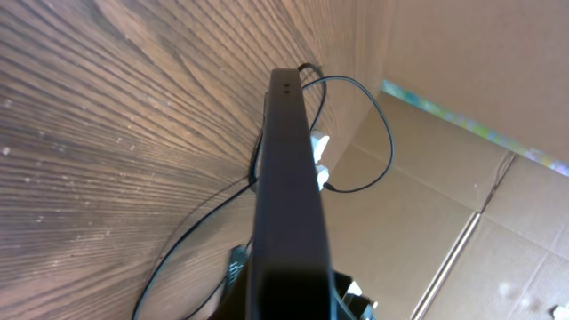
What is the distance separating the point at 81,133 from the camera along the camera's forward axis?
6.00 inches

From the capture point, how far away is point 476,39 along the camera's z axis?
0.568 metres

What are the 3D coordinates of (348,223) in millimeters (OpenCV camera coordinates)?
(209, 207, 949)

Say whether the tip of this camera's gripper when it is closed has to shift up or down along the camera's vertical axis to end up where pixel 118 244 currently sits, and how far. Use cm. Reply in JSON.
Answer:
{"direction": "down", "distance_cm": 3.2}

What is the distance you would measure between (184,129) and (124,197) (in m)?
0.065

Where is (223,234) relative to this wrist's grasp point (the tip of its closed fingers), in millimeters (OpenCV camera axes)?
(-86, 70, 309)

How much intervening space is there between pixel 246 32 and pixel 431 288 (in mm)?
928

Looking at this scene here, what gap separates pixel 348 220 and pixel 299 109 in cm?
89.8

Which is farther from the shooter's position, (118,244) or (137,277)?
(137,277)

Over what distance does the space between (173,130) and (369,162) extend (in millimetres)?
839

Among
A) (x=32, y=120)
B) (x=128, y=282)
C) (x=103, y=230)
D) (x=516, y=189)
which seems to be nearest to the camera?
(x=32, y=120)

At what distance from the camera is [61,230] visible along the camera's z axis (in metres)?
0.172

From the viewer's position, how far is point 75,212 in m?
0.174

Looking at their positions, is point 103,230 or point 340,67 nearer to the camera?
point 103,230

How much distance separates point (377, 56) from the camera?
26.14 inches

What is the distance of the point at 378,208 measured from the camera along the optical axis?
0.936m

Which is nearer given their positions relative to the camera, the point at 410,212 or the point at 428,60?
the point at 428,60

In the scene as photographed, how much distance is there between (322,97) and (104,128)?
357mm

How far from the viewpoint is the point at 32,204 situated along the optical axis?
14.9 cm

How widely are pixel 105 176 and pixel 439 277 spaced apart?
3.140 ft

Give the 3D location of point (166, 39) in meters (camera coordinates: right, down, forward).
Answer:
(-0.070, -0.071, 0.169)

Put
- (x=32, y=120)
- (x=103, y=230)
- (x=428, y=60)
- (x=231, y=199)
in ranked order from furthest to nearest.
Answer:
(x=428, y=60) > (x=231, y=199) > (x=103, y=230) > (x=32, y=120)

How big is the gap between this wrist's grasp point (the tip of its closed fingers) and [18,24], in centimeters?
13.4

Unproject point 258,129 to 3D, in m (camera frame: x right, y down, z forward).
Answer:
(-0.031, -0.035, 0.328)

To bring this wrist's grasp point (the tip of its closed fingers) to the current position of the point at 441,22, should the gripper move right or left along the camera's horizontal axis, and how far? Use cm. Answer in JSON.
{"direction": "right", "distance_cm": 31.6}

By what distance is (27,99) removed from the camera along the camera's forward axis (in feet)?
0.407

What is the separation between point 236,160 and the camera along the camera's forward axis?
322 millimetres
